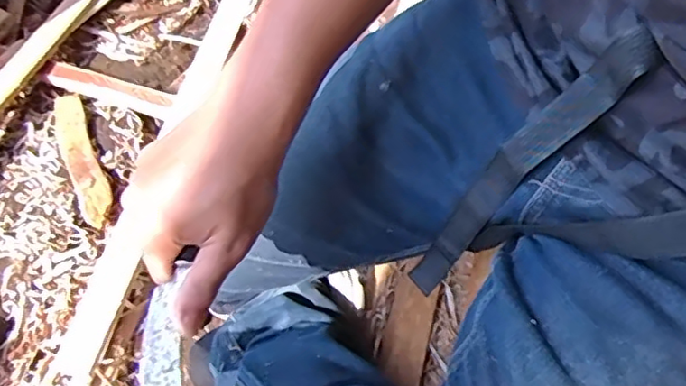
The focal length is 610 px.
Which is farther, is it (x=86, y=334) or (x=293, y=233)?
(x=86, y=334)

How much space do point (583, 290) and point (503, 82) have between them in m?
0.140

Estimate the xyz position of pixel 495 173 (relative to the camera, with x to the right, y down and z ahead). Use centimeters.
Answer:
(9.5, -1.2, 38.0)

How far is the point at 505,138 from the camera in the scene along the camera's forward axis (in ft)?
1.228

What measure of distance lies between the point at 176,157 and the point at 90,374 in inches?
26.41

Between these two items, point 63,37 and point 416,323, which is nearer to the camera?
point 416,323

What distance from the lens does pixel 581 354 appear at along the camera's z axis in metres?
0.320

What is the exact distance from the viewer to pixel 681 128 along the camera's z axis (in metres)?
0.299

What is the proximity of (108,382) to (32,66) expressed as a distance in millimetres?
575

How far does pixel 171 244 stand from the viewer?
0.326m

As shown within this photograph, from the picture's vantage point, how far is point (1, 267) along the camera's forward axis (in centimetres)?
97.4

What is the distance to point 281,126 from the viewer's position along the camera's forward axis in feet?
1.108

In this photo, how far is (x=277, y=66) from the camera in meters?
0.334

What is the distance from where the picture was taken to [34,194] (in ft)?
3.391

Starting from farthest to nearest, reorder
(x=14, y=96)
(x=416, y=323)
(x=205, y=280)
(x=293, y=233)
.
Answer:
(x=14, y=96), (x=416, y=323), (x=293, y=233), (x=205, y=280)

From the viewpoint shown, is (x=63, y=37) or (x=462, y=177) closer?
(x=462, y=177)

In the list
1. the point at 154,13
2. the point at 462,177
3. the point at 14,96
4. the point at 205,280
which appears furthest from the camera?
the point at 154,13

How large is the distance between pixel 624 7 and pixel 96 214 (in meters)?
0.904

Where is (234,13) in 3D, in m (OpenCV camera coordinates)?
(-0.215, -0.356, 1.199)

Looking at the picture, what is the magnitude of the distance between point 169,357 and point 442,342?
0.338m

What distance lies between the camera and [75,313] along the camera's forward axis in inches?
37.05

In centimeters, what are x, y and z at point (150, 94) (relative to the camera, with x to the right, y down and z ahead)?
(-34.8, -17.8, 109.6)

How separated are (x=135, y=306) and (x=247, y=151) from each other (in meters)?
0.712
